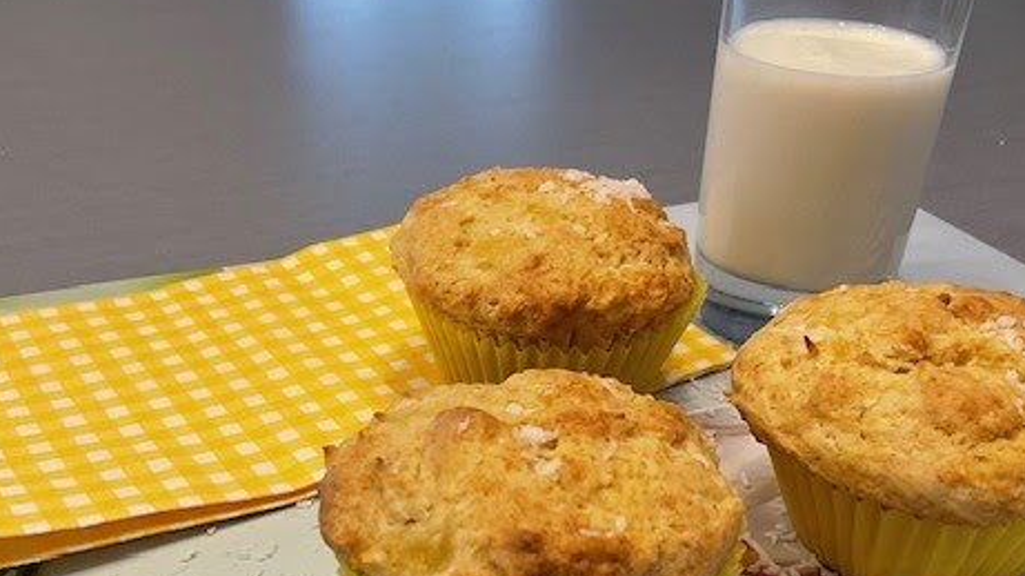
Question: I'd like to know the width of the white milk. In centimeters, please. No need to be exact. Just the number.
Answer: 6

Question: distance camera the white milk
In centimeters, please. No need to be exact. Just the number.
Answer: 44

